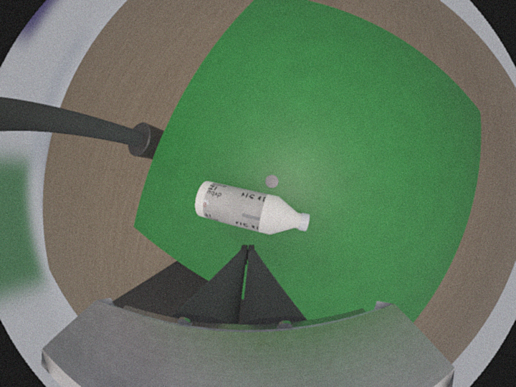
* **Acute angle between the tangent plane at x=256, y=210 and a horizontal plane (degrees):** 12 deg
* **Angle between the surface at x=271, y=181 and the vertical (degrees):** 90 deg
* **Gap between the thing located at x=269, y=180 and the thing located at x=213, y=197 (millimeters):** 21 mm
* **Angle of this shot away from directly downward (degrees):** 10 deg
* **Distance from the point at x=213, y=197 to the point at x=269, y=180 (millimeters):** 111 mm
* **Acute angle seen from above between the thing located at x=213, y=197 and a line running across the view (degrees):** 12 deg
